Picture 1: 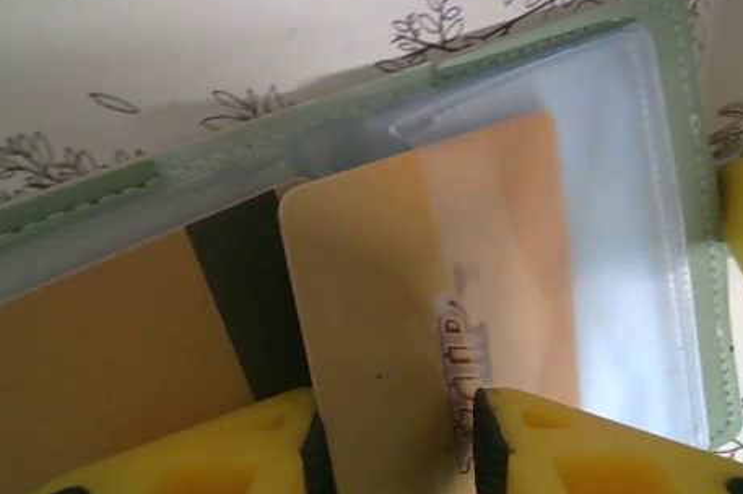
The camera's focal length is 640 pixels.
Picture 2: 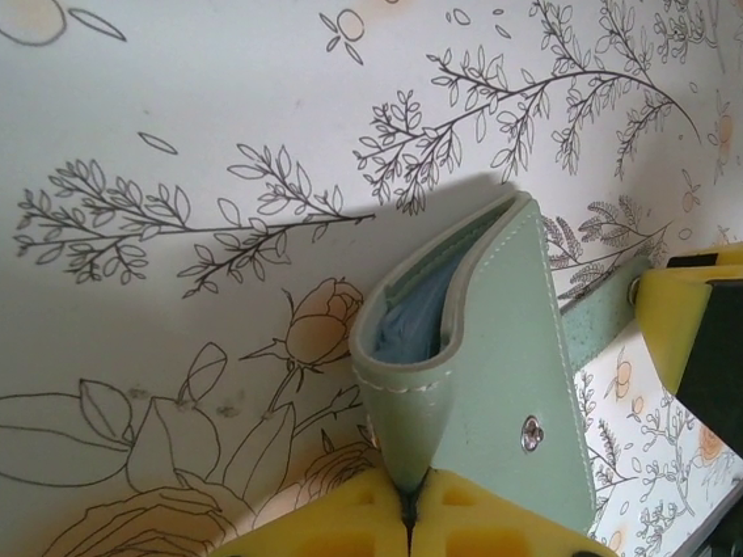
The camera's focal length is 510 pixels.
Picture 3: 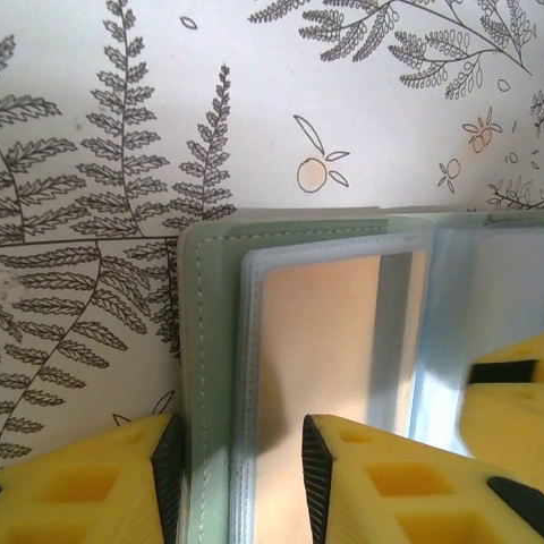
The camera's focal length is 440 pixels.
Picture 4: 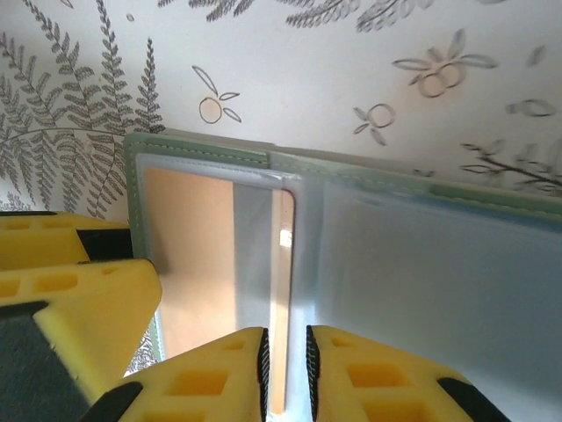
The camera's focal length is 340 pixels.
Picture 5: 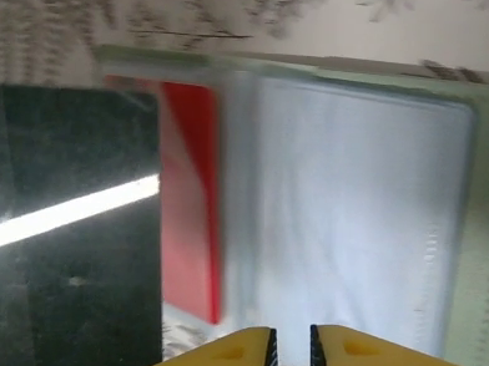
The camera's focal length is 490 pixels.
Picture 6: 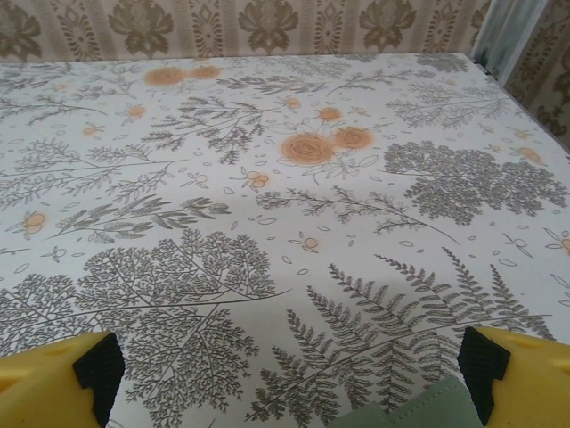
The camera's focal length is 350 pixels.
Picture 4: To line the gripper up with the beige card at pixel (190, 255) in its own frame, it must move 0.008 m up.
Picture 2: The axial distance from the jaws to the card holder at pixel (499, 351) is 0.023 m.
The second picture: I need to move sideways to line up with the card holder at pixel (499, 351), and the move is 0.019 m to the right.
